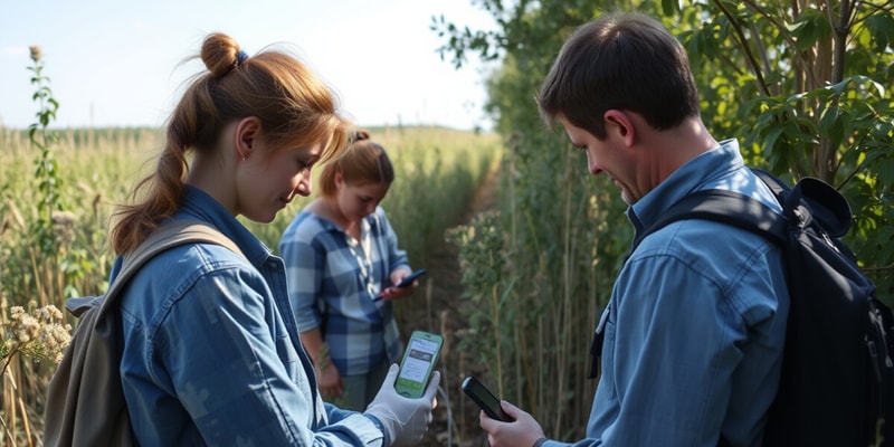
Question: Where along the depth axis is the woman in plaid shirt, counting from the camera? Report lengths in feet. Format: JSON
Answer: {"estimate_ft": 8.9}

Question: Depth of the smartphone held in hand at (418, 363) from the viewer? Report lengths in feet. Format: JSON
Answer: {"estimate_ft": 6.2}

